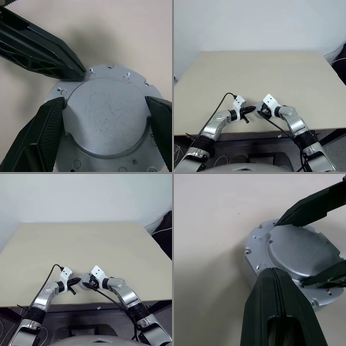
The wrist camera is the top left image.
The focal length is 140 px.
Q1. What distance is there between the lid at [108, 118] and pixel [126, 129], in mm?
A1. 13 mm

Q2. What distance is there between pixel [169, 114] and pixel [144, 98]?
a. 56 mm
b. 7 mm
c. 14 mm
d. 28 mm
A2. d. 28 mm

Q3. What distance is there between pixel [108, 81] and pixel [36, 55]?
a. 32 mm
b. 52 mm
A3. b. 52 mm

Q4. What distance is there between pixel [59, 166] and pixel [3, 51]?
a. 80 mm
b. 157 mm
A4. a. 80 mm

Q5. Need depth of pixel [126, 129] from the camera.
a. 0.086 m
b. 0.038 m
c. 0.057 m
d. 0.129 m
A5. a. 0.086 m

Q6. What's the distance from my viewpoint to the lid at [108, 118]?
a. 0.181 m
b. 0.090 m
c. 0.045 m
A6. b. 0.090 m

